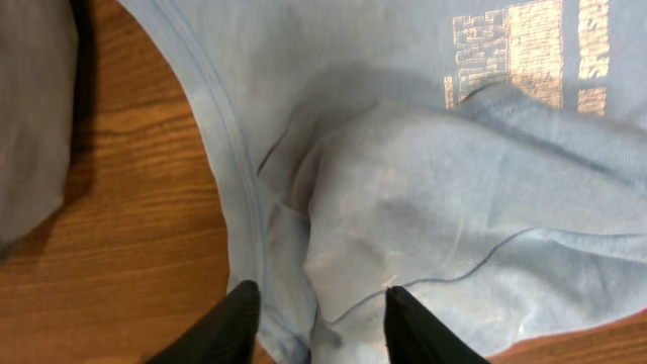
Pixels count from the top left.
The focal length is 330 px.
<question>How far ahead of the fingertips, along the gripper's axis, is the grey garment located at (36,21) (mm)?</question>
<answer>To be level with the grey garment located at (36,21), the gripper must still advance 82 millimetres.</answer>
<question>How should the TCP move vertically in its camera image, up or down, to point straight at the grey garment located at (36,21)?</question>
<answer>In image space, the end effector points at the grey garment located at (36,21) after moving up.</answer>
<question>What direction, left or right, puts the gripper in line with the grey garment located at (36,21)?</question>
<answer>In this image, the grey garment located at (36,21) sits on the gripper's left.</answer>
